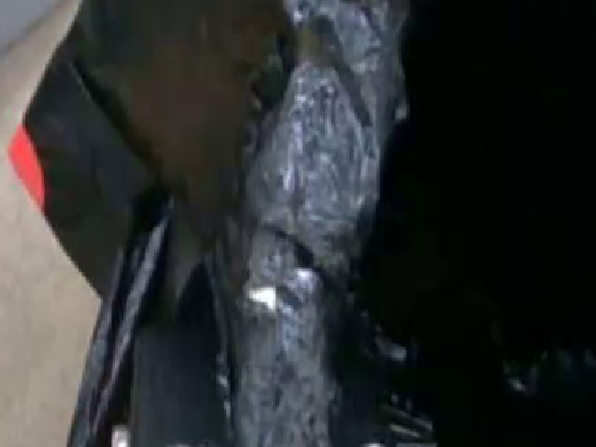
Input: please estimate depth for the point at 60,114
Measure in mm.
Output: The distance between the lens and the point at 60,114 is 164 mm.
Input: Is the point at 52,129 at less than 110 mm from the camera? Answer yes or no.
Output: no
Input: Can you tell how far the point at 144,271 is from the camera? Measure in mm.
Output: The depth of the point at 144,271 is 146 mm.
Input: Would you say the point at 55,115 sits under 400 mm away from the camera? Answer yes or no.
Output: yes
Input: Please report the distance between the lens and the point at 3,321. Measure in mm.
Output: The camera sees the point at 3,321 at a depth of 465 mm.
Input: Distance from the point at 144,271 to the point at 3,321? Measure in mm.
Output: The point at 3,321 and the point at 144,271 sit about 372 mm from each other.
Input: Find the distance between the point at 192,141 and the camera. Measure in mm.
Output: Looking through the camera, the point at 192,141 is about 135 mm away.
